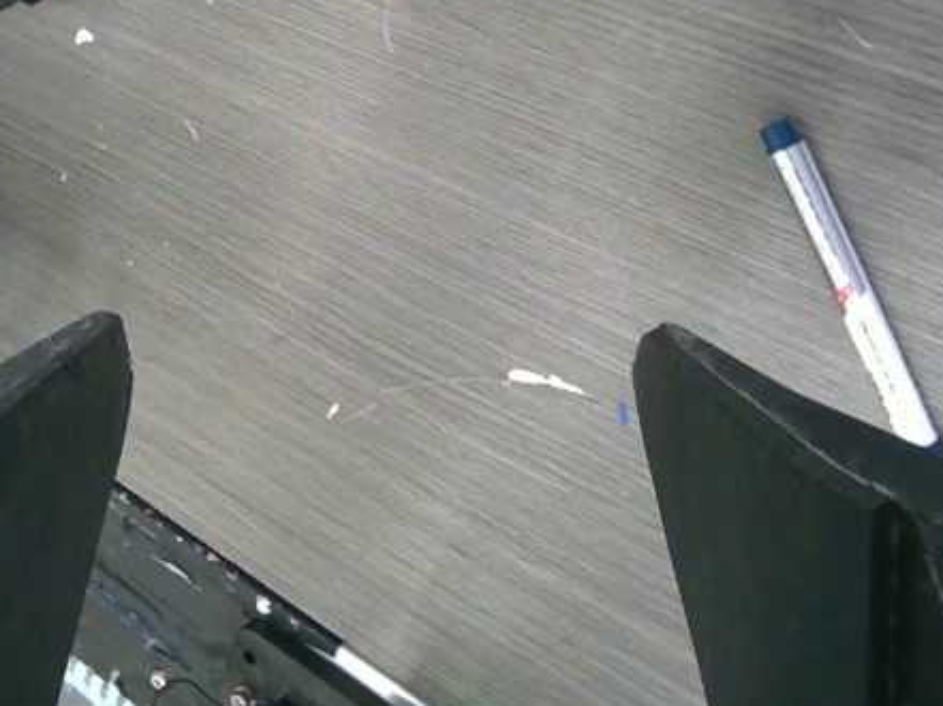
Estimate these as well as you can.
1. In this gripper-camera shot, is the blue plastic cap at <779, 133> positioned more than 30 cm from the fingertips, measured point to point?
no
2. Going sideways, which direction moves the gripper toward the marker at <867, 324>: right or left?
right
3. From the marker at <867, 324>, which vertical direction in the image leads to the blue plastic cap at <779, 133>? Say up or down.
up
